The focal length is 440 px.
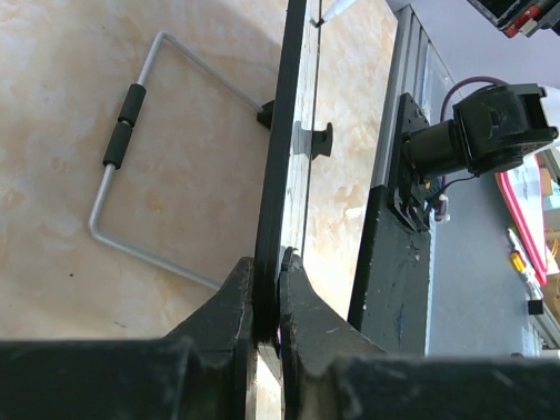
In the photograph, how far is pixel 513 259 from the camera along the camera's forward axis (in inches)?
32.13

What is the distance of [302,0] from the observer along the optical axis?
0.134 metres

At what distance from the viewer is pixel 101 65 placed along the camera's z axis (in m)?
0.248

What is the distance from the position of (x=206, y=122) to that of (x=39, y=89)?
11.2cm

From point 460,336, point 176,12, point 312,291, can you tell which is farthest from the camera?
point 460,336

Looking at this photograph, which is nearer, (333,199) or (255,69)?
(255,69)

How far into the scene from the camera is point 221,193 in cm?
29.9

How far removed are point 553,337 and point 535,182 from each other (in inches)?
14.58

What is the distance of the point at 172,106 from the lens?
28.3 cm

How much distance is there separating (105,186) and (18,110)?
55 millimetres

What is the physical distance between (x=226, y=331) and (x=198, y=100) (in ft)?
0.800

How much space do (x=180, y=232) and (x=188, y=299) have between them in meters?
0.041

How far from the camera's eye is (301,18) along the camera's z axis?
131 millimetres

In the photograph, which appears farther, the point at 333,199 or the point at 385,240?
the point at 385,240

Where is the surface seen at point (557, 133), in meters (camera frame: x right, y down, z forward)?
(0.283, -0.078, 0.448)

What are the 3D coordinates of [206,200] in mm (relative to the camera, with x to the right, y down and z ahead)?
(-49, -6, 287)

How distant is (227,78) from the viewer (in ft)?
1.075

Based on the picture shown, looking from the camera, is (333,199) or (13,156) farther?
(333,199)

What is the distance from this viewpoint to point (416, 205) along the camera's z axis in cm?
51.3

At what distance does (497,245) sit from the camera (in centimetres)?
76.2

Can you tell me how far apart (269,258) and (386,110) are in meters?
0.500

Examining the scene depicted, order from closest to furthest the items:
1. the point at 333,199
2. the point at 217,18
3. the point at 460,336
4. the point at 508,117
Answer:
1. the point at 217,18
2. the point at 333,199
3. the point at 508,117
4. the point at 460,336

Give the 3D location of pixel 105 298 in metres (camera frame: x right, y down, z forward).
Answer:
(-0.090, 0.045, 0.219)
